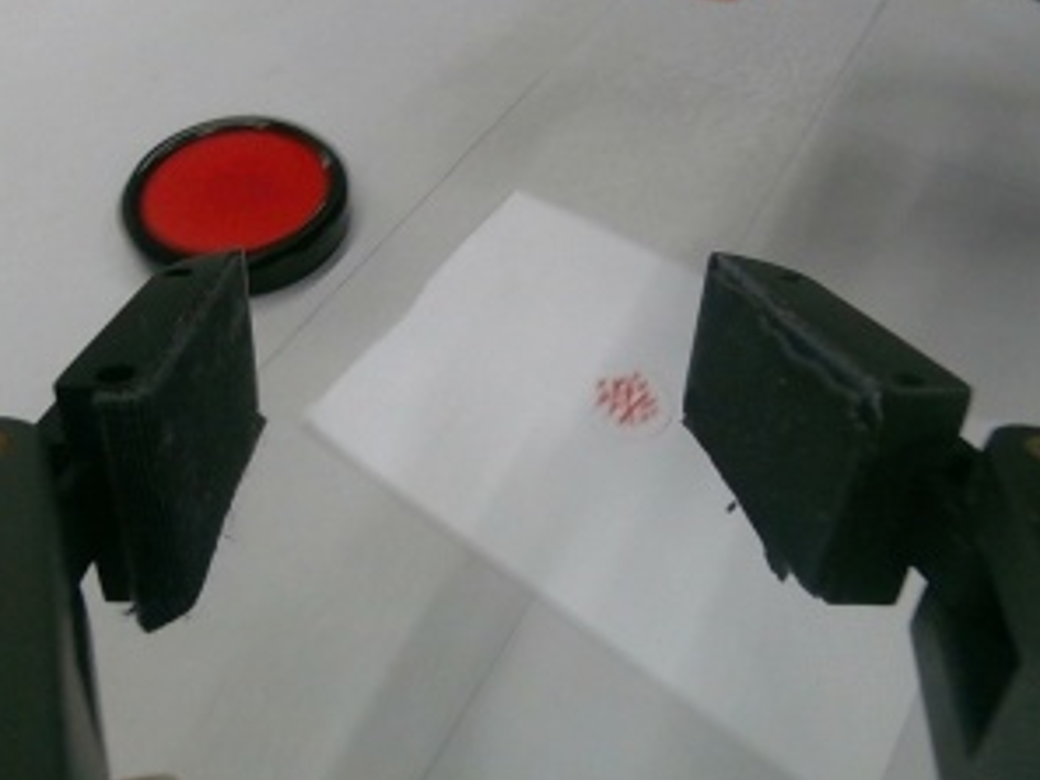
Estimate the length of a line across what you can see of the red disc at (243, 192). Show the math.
True span ≈ 5.5 cm
Edge pixels: (145, 192), (327, 192)
Span in pixels = 327 − 145 = 182 px
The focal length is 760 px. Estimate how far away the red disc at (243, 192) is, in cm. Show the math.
Depth = focal length × true span / span in pixels = 760 × 5.5 / 182 = 23.0 cm
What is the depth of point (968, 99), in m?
0.272
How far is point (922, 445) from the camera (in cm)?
6.6
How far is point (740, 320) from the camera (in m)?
0.083
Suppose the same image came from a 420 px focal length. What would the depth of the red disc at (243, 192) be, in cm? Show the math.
Depth = focal length × true span / span in pixels = 420 × 5.5 / 182 = 12.7 cm
